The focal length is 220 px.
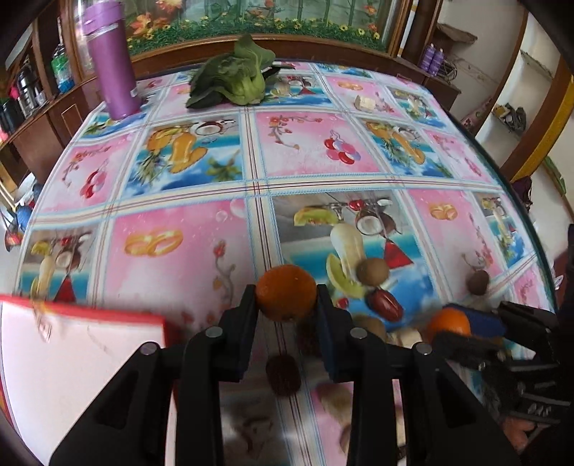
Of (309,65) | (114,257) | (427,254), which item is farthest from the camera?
(309,65)

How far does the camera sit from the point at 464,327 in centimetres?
9.9

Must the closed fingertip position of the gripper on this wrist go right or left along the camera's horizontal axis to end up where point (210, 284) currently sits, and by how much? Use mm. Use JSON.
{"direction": "left", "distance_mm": 51}

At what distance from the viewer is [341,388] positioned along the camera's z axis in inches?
4.47

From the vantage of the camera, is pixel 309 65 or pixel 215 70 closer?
pixel 215 70

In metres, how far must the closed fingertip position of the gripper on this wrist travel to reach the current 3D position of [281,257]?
0.033

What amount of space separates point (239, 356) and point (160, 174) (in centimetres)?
19.1

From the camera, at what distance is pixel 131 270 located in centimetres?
13.9

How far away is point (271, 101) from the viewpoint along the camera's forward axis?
0.279 m

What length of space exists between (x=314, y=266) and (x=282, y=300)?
0.193ft

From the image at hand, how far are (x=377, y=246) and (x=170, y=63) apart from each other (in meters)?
1.184

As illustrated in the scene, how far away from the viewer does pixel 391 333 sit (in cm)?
12.3

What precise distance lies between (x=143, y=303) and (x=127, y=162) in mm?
168

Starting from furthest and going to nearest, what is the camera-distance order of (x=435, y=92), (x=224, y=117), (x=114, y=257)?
(x=435, y=92), (x=224, y=117), (x=114, y=257)

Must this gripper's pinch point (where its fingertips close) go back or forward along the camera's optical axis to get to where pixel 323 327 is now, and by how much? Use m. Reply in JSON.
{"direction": "back", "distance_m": 0.041}

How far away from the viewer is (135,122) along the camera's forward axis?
239 millimetres

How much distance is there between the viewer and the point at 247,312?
9.3 centimetres

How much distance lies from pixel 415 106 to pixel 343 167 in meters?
0.337

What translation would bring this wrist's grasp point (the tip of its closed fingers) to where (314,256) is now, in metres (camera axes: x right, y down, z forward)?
(0.022, -0.020, 0.030)

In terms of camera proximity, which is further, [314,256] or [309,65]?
[309,65]

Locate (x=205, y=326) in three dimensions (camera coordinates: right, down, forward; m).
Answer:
(-0.051, 0.058, 0.128)

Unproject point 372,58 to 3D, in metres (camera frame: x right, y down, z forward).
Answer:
(0.515, -1.037, 0.899)

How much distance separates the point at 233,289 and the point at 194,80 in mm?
241

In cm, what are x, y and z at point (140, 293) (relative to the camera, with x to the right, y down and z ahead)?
(-10.4, 4.1, 13.1)

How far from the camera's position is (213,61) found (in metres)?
0.182

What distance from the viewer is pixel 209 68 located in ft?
0.611

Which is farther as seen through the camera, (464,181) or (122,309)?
(464,181)
